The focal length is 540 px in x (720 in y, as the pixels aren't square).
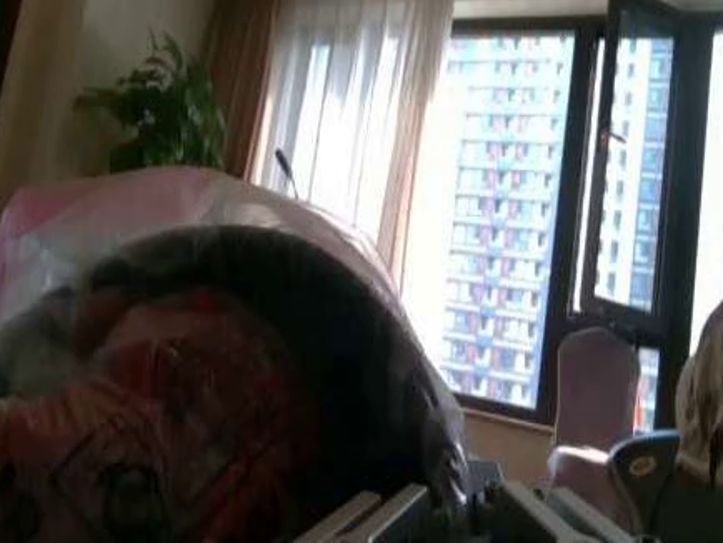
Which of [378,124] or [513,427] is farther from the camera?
[378,124]

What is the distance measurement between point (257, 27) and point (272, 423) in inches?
147.77

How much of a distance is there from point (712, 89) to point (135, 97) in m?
3.07

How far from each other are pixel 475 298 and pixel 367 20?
4.903 feet

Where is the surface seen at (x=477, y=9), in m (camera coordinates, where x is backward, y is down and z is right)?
(-3.249, -1.183, 0.702)

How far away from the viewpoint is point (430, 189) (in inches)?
123.34

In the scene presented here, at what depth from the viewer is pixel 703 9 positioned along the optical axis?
2.80 metres

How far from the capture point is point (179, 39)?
141.64 inches

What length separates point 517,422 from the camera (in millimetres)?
2728

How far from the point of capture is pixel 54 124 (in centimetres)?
294.3

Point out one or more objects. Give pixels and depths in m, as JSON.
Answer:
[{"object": "bag", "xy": [130, 373], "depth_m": 0.196}]

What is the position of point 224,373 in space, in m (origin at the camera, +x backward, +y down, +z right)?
(-0.206, 0.029, -0.050)

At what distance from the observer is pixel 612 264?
107.74 inches

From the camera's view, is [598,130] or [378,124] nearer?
[598,130]

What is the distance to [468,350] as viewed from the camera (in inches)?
120.77

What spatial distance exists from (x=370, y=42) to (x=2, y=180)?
2076mm

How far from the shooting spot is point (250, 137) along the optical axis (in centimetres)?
358.5
